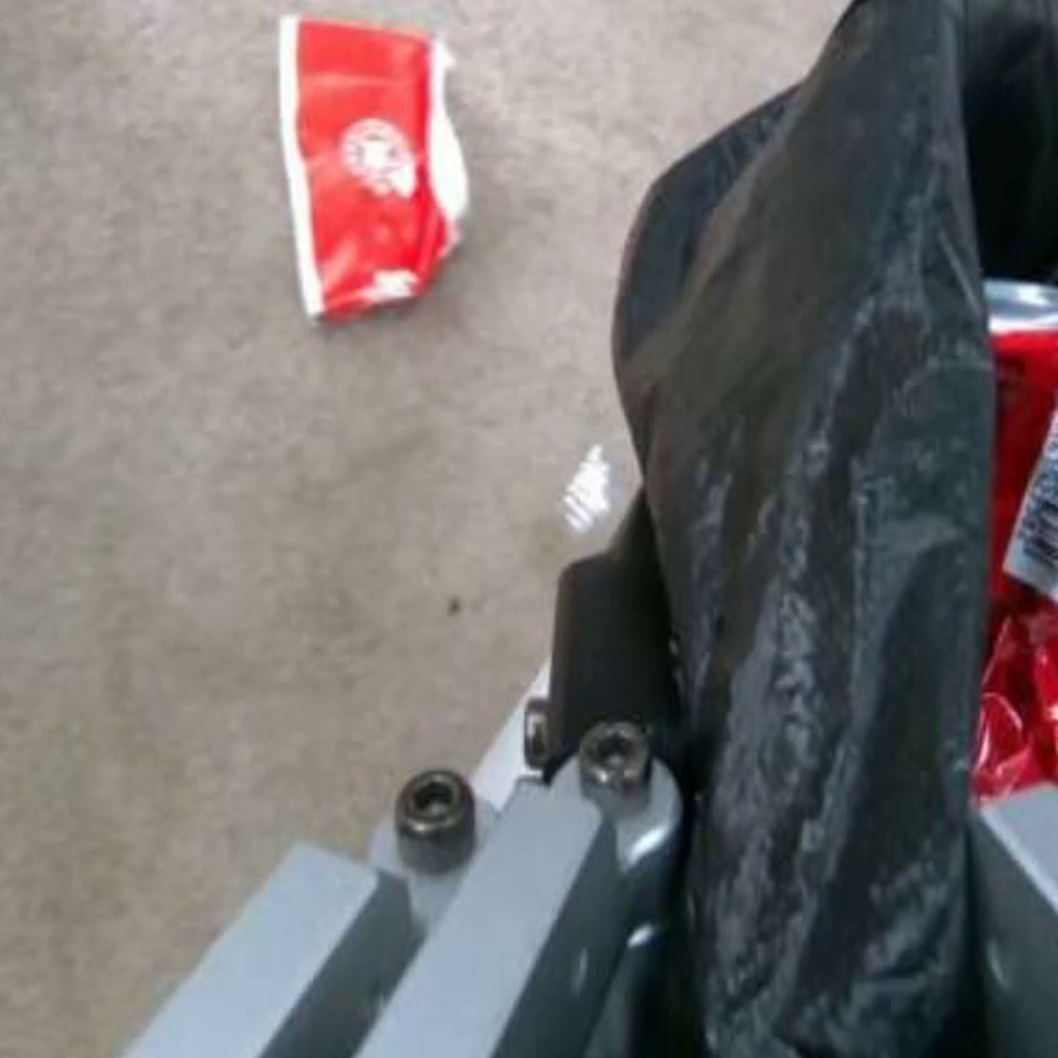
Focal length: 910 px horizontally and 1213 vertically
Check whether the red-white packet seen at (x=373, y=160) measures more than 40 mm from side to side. Yes
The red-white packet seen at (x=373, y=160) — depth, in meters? 0.512 m
